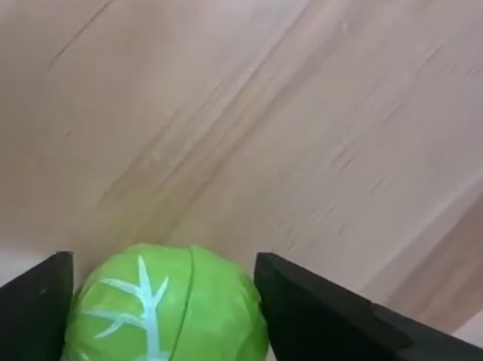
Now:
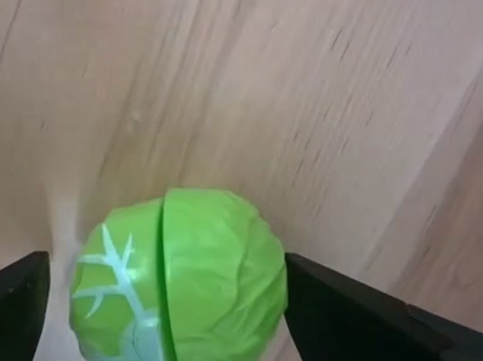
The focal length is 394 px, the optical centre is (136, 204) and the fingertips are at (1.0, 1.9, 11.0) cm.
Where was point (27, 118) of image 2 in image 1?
[56, 123]
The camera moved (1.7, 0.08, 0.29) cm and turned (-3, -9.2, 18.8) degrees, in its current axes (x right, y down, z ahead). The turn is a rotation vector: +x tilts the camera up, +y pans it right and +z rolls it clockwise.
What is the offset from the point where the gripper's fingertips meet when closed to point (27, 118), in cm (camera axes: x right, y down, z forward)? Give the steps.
Match in image 1: (56, 123)
Lens distortion: small
Corrected for the turn = (56, 123) rotated by (3, 9.2, -18.8) degrees = (94, 123)
Shift in x = 94 - 27 = 67 px
Pixels from centre = 94 - 136 = -42 px
Depth = (focal length × move right - pixels from centre × move ahead) / shift = (394 × 1.7 - (-42) × 0.29) / 67 = (669.8 - (-12.18)) / 67 = 681.98 / 67 = 10.2 cm
Right of the camera = (x - centre x) × depth / focal length = (27 - 136) × 10.2 / 394 = -2.8 cm
Down from the camera = (y - centre y) × depth / focal length = (118 - 204) × 10.2 / 394 = -2.2 cm
Offset = (right, down, depth) - fingertips = (-2.8, -2.2, 10.2) - (1.0, 1.9, 11.0) = (-3.8, -4.1, -0.8) cm
Between the fingers? no
